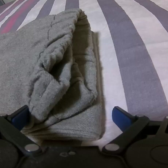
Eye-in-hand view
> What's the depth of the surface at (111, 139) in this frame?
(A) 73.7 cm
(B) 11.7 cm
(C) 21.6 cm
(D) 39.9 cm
B
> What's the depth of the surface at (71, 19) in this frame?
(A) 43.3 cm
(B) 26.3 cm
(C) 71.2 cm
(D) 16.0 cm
D
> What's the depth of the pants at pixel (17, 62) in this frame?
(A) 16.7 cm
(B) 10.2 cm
A
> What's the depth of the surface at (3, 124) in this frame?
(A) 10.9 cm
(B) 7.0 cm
B
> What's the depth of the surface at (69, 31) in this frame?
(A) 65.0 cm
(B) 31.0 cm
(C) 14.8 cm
C
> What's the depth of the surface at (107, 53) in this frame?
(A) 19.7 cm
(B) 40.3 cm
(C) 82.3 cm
A
